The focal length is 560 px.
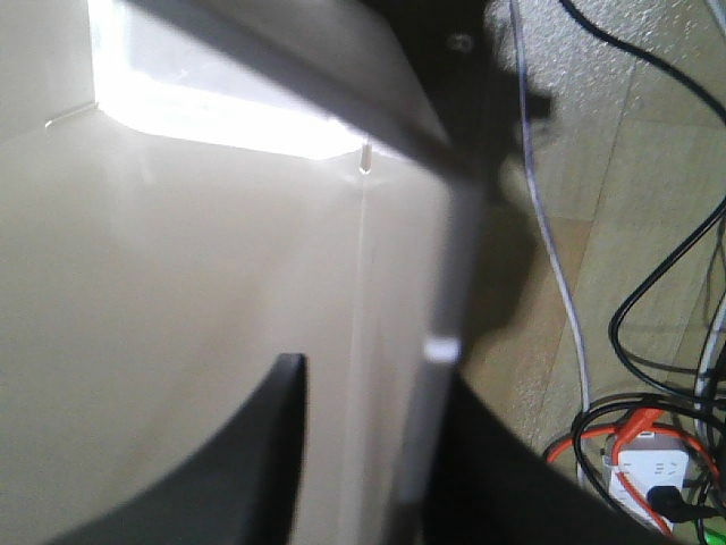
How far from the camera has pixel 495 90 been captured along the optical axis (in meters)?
0.514

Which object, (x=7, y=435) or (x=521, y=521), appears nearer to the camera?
(x=521, y=521)

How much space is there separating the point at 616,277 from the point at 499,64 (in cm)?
24.8

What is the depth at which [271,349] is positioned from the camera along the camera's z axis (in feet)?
0.888

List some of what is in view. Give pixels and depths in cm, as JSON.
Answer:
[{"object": "white power strip", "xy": [641, 464], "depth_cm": 64.8}]

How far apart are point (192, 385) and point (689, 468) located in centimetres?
62.4

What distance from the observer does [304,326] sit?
27.6 centimetres

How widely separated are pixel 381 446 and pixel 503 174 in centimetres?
41.9

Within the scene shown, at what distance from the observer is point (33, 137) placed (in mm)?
407

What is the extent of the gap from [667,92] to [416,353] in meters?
0.500

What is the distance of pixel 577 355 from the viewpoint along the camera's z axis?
62.0 centimetres

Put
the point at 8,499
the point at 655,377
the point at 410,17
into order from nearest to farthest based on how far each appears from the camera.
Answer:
1. the point at 8,499
2. the point at 410,17
3. the point at 655,377

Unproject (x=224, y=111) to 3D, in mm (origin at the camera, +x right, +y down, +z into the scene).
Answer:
(-126, -127, 506)

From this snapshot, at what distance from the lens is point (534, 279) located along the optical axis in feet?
1.923

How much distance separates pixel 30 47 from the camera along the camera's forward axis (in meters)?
0.428

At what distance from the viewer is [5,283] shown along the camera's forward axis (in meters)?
0.260

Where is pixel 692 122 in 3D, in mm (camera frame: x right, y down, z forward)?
(295, -118, 513)

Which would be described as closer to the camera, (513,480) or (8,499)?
(513,480)
